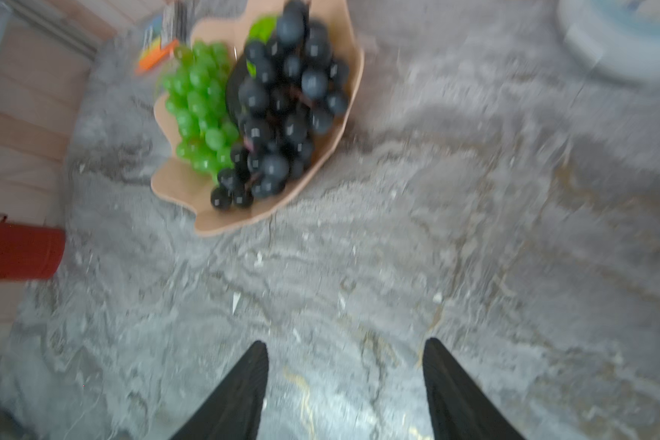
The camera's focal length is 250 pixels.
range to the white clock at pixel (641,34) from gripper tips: 241 mm.
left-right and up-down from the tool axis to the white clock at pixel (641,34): 178 mm to the right, then 108 mm up.
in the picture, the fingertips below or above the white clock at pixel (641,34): Below.
